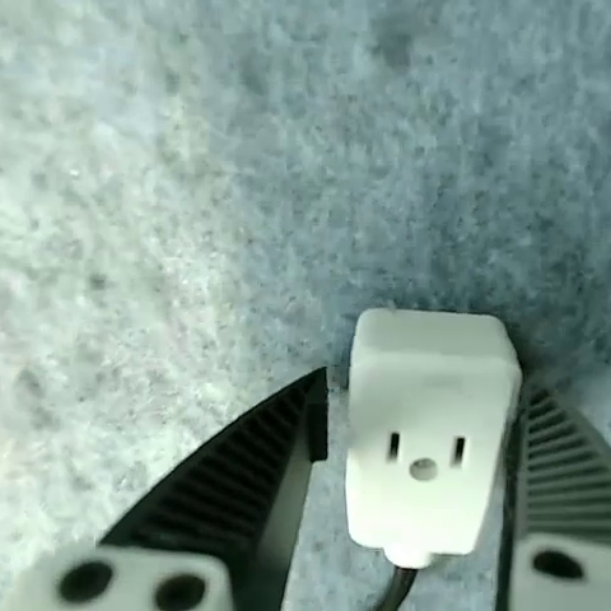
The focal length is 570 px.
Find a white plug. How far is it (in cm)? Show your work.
Location: (434, 376)
Edges: (350, 434), (501, 445)
Size in the image = √((501 - 350)² + (445 - 434)²) = 151 px
Physical size ≈ 2.8 cm
Distance from the camera = focal length × physical size / size in the image = 570 × 2.8 / 151 = 10.6 cm
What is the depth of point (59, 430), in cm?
12.8
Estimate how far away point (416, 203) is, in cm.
10.2
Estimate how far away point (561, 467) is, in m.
0.095
